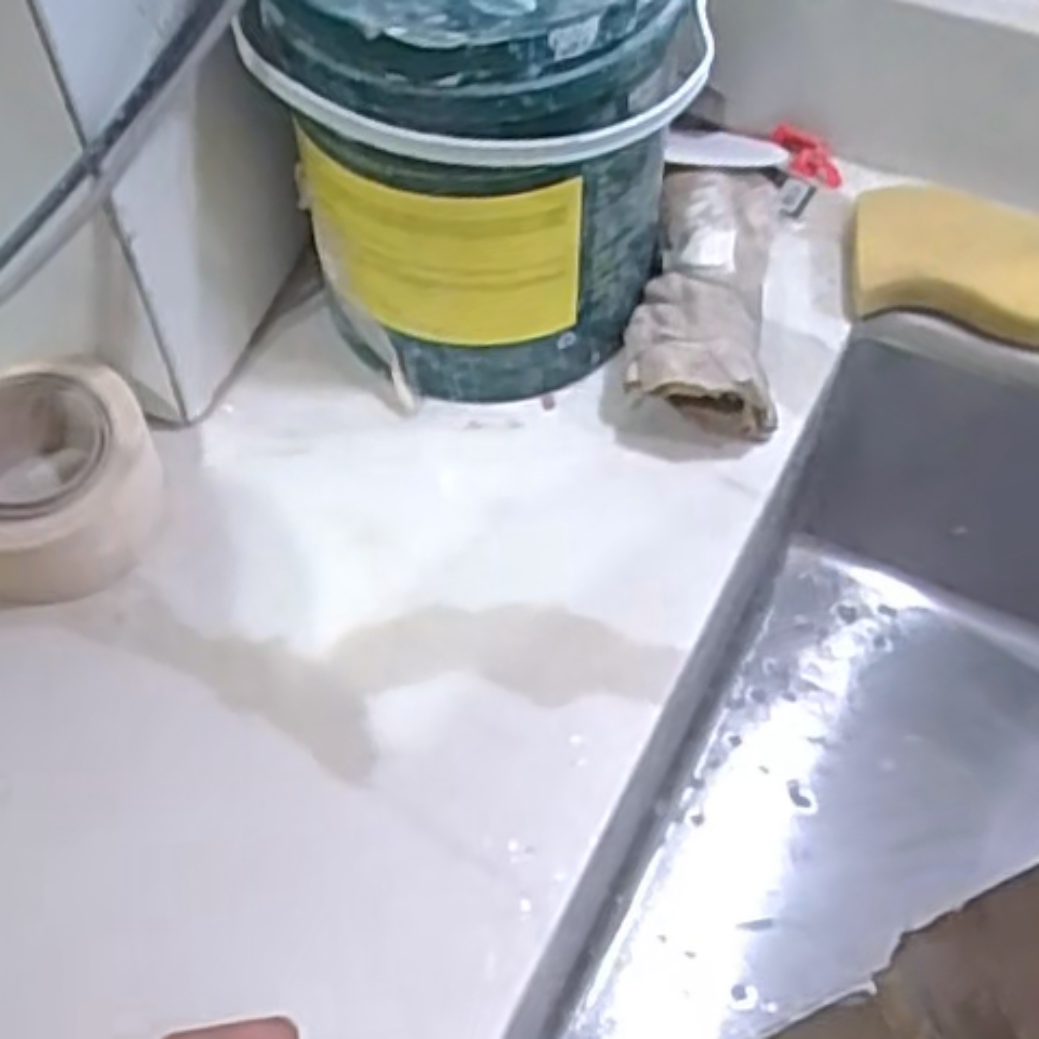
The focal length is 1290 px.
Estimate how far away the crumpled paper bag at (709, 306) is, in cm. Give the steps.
Edge pixels: (711, 171), (707, 427)
True size: about 12.4 cm
Apparent size = sqrt((711 - 707)^2 + (427 - 171)^2) = 256 px
Distance from the camera = focal length * true size / apparent size = 1290 * 12.4 / 256 = 62.5 cm
